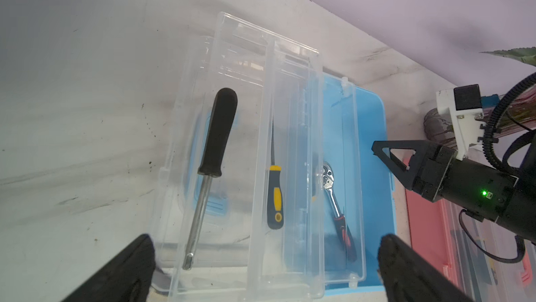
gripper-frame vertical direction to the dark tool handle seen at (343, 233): Down.
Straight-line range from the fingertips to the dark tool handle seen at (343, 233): 32 centimeters.
